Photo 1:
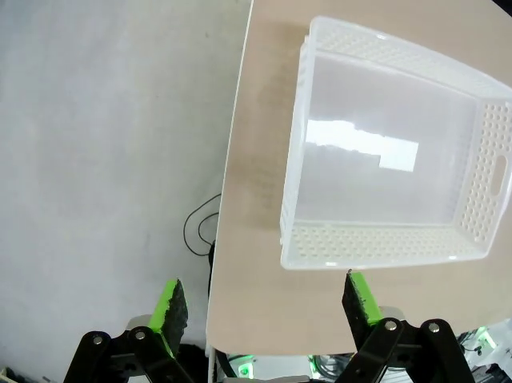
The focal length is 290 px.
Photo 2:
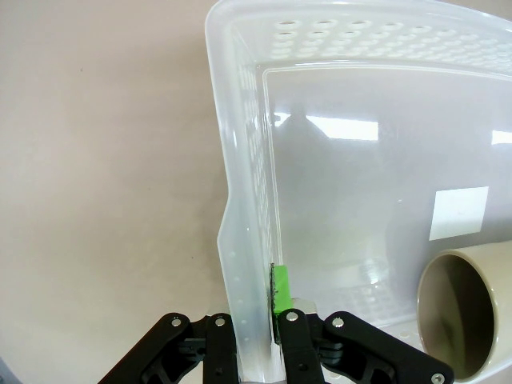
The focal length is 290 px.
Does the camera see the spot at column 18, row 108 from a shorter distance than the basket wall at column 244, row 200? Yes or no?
no
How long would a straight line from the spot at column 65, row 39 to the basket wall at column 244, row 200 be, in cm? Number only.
17
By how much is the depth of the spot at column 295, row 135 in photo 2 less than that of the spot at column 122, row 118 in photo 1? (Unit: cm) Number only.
92
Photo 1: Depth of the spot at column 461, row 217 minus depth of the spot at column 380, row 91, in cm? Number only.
6
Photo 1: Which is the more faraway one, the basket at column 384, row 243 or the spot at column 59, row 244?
spot at column 59, row 244
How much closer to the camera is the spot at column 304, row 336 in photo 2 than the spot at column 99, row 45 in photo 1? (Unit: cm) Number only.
88
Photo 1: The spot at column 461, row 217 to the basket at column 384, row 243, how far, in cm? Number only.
15
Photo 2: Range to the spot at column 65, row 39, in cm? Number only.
14
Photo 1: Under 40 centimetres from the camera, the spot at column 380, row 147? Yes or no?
yes
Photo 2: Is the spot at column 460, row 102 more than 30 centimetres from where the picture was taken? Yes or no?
no
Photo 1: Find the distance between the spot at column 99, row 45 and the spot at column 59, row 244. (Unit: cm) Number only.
98
